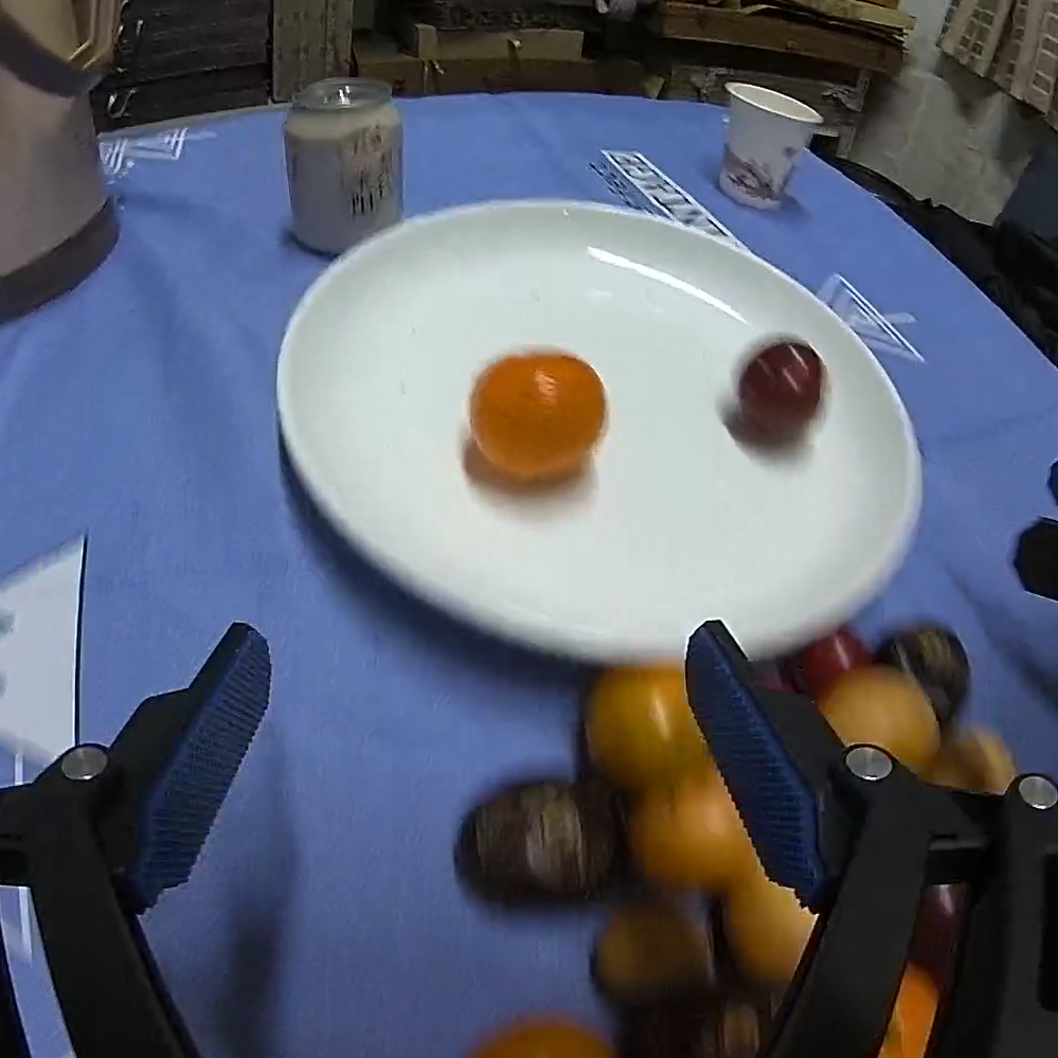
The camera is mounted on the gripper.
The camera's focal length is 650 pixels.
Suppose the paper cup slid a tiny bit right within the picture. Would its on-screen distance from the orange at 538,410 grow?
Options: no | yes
yes
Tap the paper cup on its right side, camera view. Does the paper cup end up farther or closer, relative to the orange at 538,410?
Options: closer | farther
closer
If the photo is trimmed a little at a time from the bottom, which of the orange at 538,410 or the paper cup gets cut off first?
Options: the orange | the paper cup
the orange
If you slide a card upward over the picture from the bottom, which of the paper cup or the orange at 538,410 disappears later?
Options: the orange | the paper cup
the paper cup
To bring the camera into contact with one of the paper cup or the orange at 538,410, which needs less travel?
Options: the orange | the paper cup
the orange
